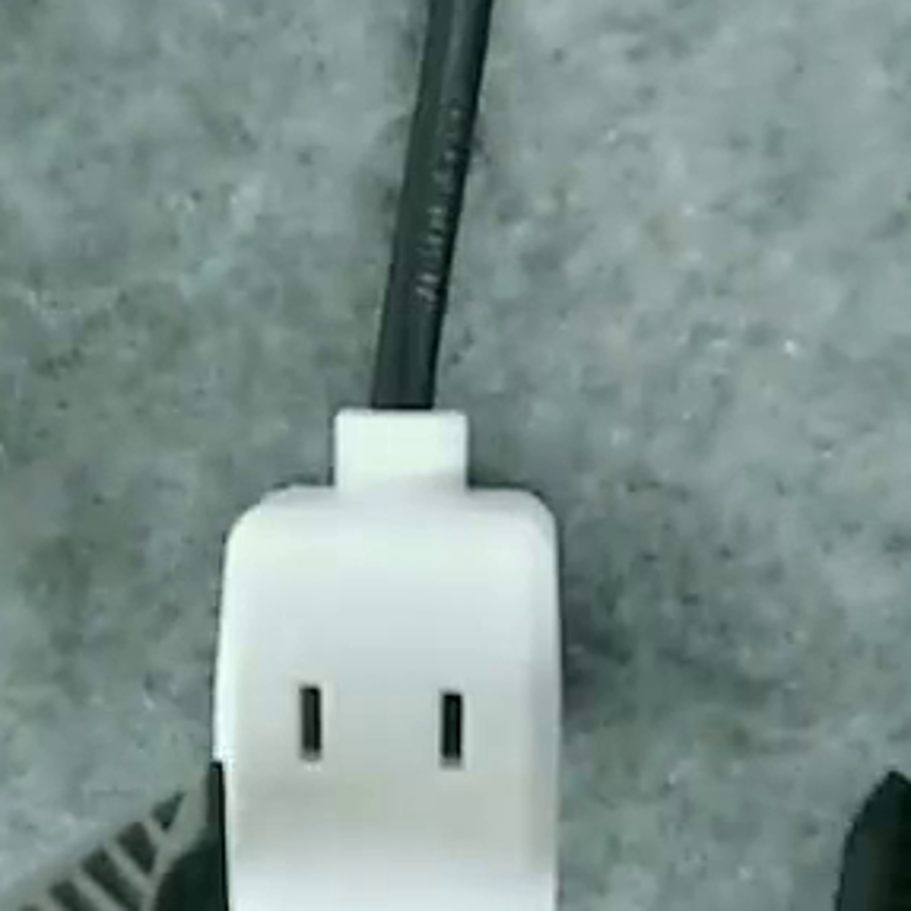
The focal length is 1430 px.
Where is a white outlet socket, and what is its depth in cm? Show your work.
Pixel: (388, 776)
Edges: (214, 739), (560, 739)
Size in pixels = 560 - 214 = 346 px
Physical size ≈ 3.0 cm
Depth = focal length · physical size / size in pixels = 1430 · 3.0 / 346 = 12.4 cm
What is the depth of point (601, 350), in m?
0.131
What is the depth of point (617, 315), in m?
0.130
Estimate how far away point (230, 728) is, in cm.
12.5
